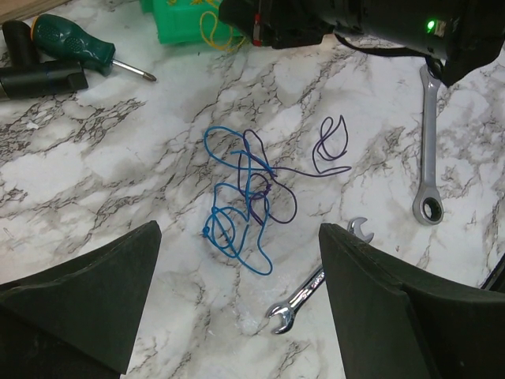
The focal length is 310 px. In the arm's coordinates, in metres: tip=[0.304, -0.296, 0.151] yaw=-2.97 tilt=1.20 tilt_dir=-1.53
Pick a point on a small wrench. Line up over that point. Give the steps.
Small wrench: at (304, 296)
Spot straight below the gripper: (198, 258)
Offset right in the image ≈ 0.099 m
Offset up in the image ≈ -0.031 m
Image right, in the arm's axes = (cos(yaw), sin(yaw)) = (cos(-2.97), sin(-2.97)) = (-0.985, -0.171)
Image up, in the arm's axes = (-sin(yaw), cos(yaw)) = (0.171, -0.985)
Move = offset right * image right + offset up * image up = 0.099 * (-0.985, -0.171) + (-0.031) * (0.171, -0.985) = (-0.103, 0.014) m
Goal = tip + move = (0.304, -0.296) + (-0.103, 0.014) = (0.201, -0.282) m
Length of the move = sqrt((-0.103)^2 + 0.014^2) = 0.104 m
Already lined up (within 0.02 m)? 0.104 >= 0.02, so no
